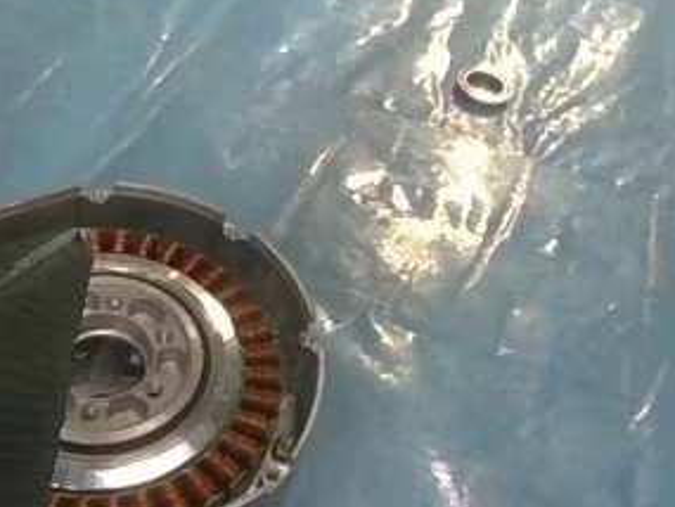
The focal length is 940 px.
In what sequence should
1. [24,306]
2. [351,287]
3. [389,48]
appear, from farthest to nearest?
[389,48] > [351,287] > [24,306]

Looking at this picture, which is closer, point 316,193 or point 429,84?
point 316,193

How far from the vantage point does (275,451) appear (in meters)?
0.189

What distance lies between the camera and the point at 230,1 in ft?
1.164

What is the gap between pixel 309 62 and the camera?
33.6 centimetres

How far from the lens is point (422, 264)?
0.904 feet

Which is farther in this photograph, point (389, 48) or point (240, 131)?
point (389, 48)

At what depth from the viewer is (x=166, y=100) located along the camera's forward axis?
308mm

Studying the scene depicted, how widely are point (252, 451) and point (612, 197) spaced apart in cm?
17.5

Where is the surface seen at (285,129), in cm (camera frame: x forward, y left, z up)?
(30.7, 1.7, 4.1)

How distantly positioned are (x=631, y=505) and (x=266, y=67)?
18.7 centimetres

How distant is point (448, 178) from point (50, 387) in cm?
22.4

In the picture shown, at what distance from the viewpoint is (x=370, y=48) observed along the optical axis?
13.69 inches

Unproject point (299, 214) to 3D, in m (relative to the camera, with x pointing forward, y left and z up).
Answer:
(0.281, 0.011, 0.012)

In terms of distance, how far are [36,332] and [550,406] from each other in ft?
0.607

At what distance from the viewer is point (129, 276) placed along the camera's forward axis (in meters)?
0.203

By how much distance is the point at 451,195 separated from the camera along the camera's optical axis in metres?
0.298
